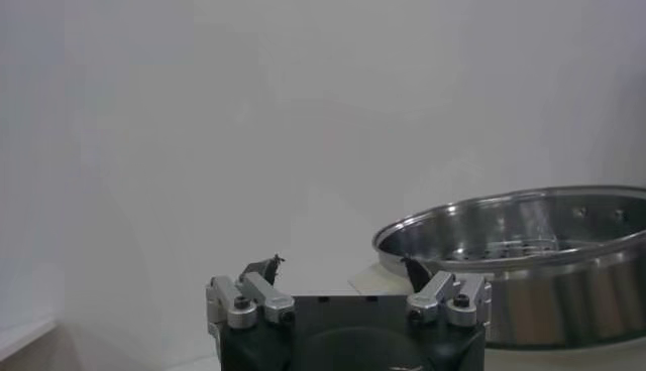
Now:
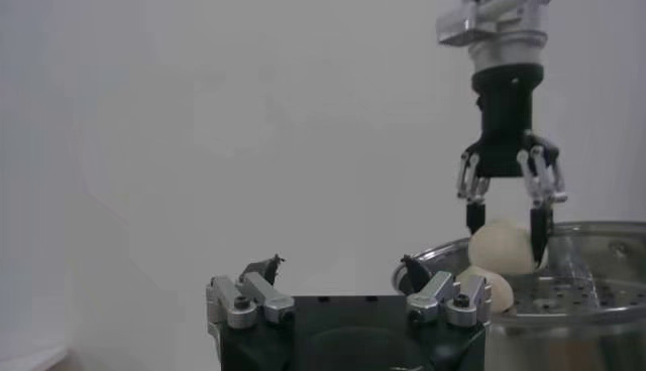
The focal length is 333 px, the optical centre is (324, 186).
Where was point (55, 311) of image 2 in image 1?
[40, 284]
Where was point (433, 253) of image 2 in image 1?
[412, 219]
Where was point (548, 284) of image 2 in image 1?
[518, 247]
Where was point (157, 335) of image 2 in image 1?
[146, 306]
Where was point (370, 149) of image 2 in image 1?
[354, 123]
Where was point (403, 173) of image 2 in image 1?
[385, 147]
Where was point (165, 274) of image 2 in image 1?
[151, 247]
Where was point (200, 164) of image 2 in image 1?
[185, 137]
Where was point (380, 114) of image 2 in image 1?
[363, 88]
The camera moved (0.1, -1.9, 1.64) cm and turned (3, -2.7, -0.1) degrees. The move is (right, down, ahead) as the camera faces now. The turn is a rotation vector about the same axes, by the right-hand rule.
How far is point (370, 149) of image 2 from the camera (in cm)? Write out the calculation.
Same point in image 1: (354, 123)
Lens distortion: small
Corrected for the turn = (354, 123) rotated by (-3, 2.7, 0.1) degrees = (370, 141)
Shift in y = 141 - 149 = -8 px, too small to triangulate
Depth ~ 67.5 cm
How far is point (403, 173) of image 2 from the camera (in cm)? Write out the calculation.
Same point in image 1: (385, 147)
Lens distortion: small
Corrected for the turn = (385, 147) rotated by (-3, 2.7, 0.1) degrees = (401, 164)
Shift in y = 164 - 173 = -9 px, too small to triangulate
Depth ~ 67.8 cm
